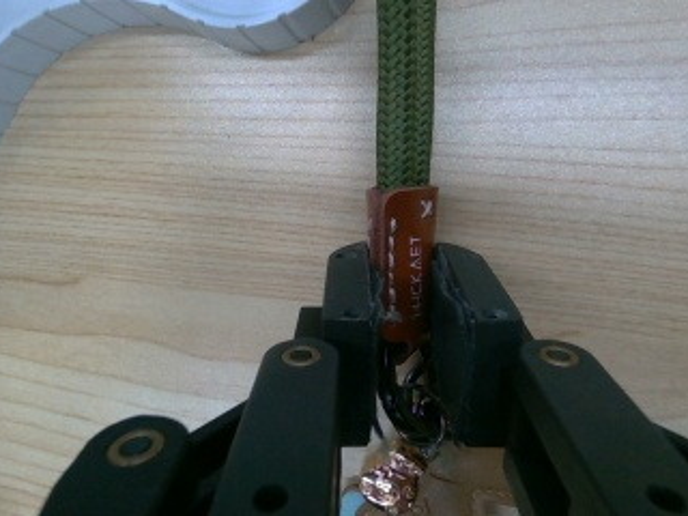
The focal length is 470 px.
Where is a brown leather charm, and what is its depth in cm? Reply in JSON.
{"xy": [400, 209], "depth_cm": 8.4}
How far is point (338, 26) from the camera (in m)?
0.113
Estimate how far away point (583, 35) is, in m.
0.104
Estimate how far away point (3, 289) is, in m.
0.141
